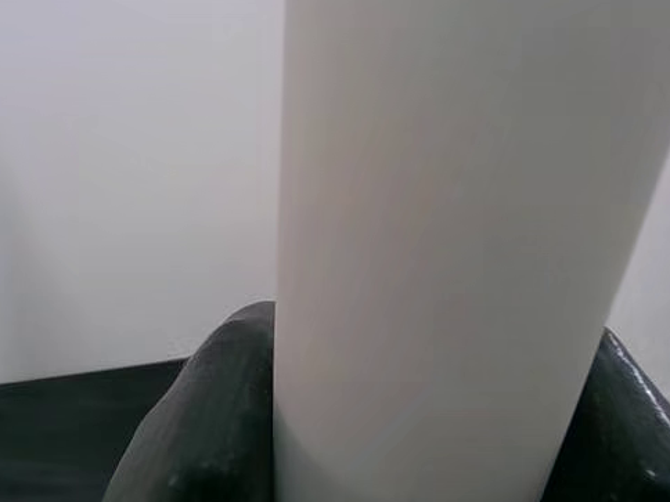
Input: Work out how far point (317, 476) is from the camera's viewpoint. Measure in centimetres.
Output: Around 6.1 centimetres.
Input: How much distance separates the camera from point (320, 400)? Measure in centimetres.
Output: Point (320, 400) sits about 5.8 centimetres away.
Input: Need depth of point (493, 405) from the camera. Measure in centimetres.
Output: It's 5.5 centimetres away.
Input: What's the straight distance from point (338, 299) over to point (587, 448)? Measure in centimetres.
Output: Close to 3.2 centimetres.
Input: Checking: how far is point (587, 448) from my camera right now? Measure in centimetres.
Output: About 5.9 centimetres.
